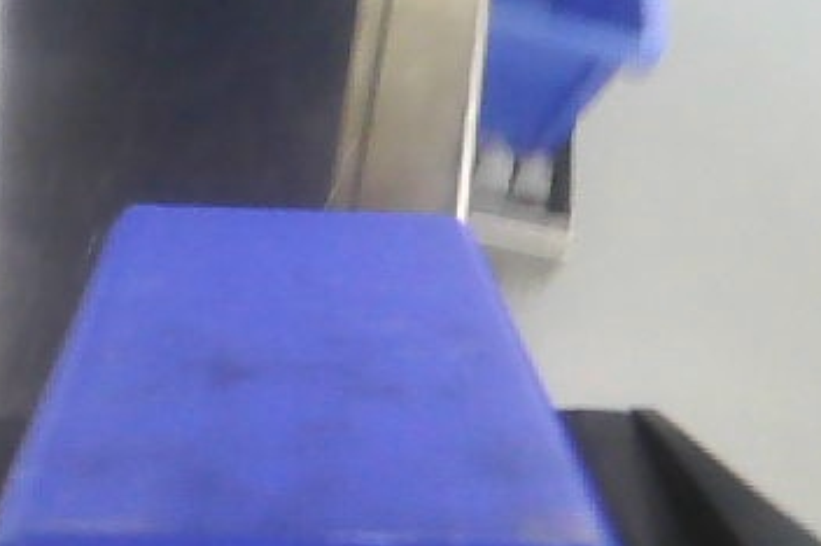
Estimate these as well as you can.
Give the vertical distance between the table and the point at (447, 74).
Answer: 0.000 metres
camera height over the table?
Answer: 0.265 metres
